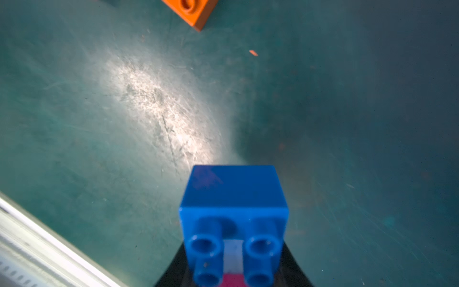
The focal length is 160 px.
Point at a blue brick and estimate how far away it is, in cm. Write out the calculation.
Location: (233, 206)
Opposite edges: (181, 226), (285, 226)
Span in the image = 285 - 181 = 104 px
Physical span ≈ 4.1 cm
Depth = focal length · physical span / span in the image = 160 · 4.1 / 104 = 6.3 cm
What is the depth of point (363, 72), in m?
0.123
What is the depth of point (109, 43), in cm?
12.7
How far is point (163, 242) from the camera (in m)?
0.198
